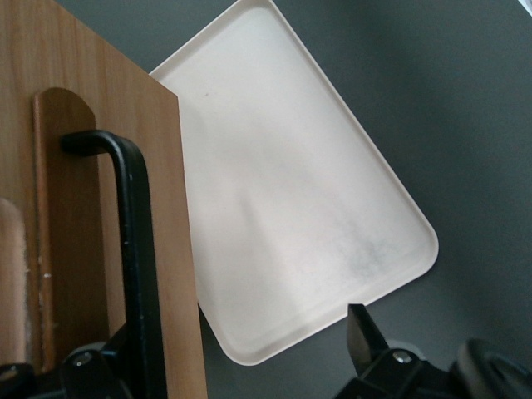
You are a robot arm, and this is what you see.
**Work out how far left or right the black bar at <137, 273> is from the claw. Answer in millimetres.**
40 mm left.

